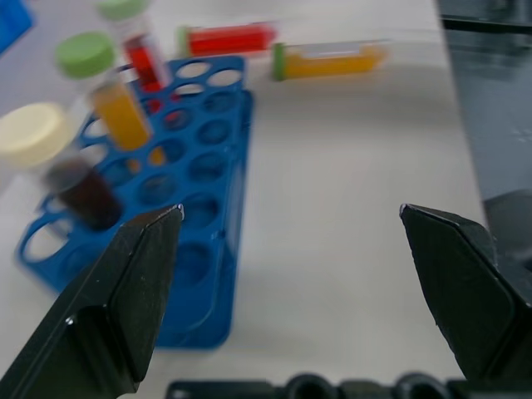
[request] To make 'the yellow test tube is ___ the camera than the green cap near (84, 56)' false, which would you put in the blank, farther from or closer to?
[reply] Closer to.
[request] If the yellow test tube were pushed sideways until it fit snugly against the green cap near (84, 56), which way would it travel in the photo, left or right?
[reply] Left.
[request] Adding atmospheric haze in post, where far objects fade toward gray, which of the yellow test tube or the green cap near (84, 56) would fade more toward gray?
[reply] The yellow test tube.
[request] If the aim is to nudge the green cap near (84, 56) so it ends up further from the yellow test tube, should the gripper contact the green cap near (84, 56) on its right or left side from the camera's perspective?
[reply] Right.
